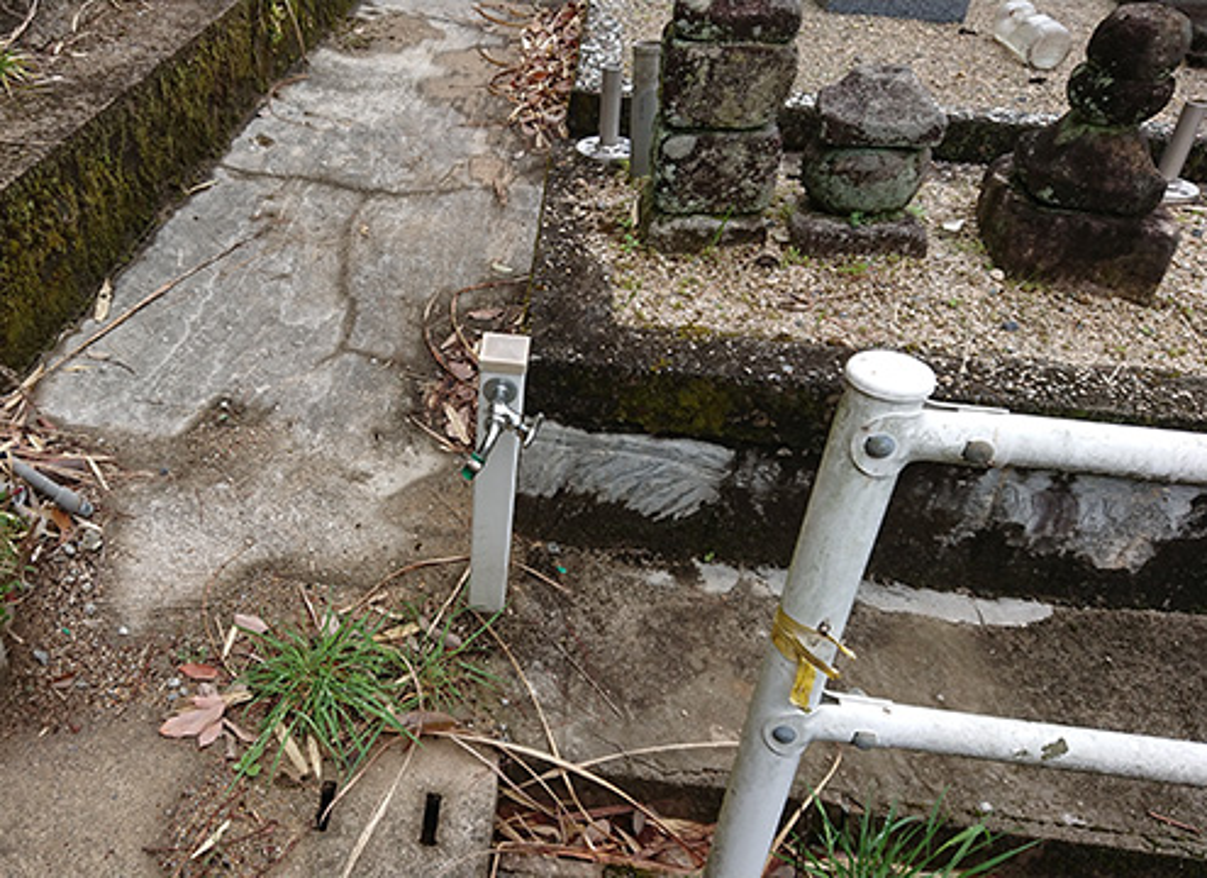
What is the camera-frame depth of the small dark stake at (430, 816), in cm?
185.3
